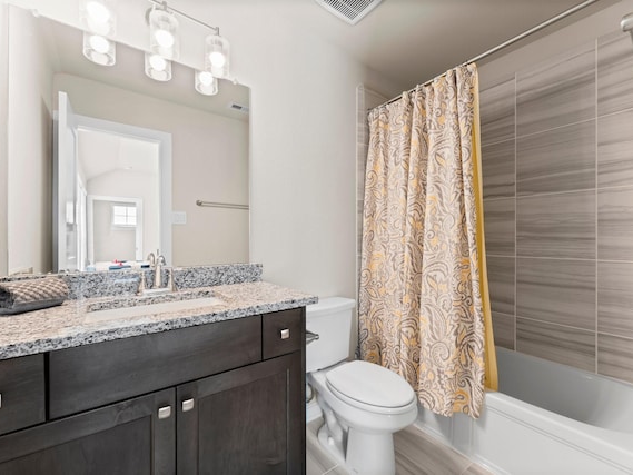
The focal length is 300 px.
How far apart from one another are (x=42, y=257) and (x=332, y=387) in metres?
1.31

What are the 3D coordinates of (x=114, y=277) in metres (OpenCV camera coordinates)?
(-0.84, 0.17, 1.26)

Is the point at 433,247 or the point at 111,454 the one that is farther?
the point at 433,247

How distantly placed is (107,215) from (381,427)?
4.84 feet

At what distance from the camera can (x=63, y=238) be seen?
121cm

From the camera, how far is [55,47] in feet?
3.93

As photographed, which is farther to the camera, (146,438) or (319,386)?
(319,386)

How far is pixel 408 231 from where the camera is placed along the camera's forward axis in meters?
1.71

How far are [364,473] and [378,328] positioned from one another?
795 millimetres

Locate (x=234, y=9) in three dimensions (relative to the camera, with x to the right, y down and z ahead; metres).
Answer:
(-0.43, -1.20, 1.57)

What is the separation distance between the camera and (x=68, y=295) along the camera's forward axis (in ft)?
3.70

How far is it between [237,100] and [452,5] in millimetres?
1307

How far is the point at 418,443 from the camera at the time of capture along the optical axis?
1616 mm

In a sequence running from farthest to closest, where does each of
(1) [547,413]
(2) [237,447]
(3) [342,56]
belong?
(3) [342,56] → (1) [547,413] → (2) [237,447]

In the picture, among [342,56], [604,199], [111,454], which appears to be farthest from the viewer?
[342,56]

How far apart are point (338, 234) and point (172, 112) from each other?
3.86 ft

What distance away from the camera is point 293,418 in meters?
1.14

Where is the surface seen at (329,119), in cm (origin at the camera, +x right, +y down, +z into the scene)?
(9, -79, 197)

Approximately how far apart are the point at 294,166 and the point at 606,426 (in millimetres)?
2142

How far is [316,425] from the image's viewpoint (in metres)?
1.79

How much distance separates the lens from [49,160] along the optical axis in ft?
3.89

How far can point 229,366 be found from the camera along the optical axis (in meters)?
0.98

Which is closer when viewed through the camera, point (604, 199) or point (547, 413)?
point (547, 413)
